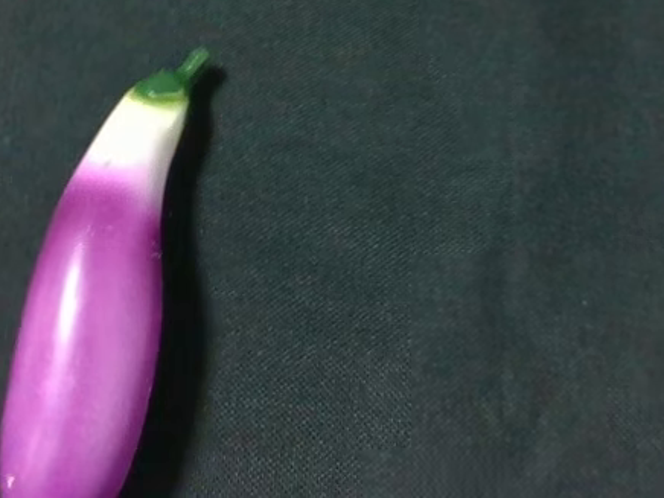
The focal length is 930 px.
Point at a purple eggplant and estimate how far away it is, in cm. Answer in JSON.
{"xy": [81, 375], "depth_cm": 31.5}
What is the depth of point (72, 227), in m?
0.341
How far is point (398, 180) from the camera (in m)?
0.396
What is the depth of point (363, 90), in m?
0.412
